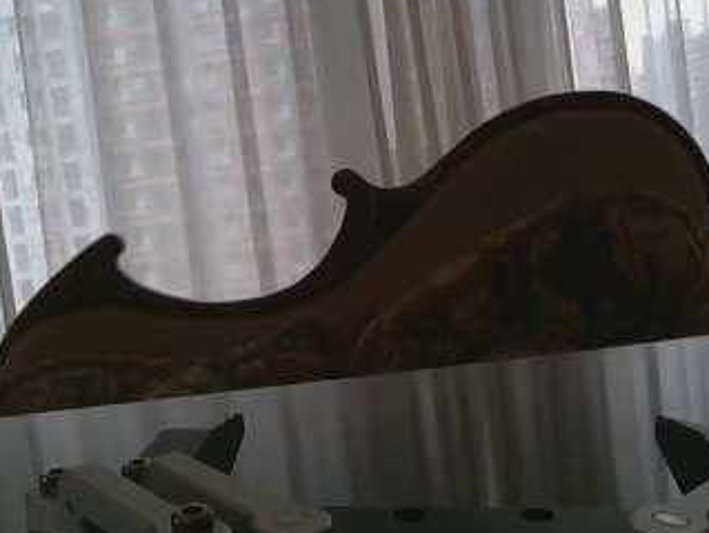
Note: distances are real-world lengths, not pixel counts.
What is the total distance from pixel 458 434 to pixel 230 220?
207.3 centimetres

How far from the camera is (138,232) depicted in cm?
257.3

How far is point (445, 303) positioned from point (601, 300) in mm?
294

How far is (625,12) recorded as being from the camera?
95.65 inches

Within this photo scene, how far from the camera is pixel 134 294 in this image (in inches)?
78.41

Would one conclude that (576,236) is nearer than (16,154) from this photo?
Yes

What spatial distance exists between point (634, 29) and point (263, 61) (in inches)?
42.20

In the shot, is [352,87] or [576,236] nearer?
[576,236]

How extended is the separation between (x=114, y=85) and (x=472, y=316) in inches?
55.61

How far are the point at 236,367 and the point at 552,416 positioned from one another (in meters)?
1.268

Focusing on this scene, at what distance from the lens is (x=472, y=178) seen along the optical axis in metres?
1.888

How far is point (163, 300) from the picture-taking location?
1989 millimetres

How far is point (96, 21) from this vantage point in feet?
8.270

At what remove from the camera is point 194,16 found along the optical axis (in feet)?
8.203

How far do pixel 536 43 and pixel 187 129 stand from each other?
103.9 cm

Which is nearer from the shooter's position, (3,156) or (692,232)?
(692,232)

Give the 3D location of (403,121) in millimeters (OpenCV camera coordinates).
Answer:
(144, -424, 2513)

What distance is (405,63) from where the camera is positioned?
249.1 cm

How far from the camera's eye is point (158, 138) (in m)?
2.545

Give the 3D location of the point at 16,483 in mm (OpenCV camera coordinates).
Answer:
(-206, 132, 550)

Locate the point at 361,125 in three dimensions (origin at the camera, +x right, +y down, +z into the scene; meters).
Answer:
(0.022, -0.410, 2.512)
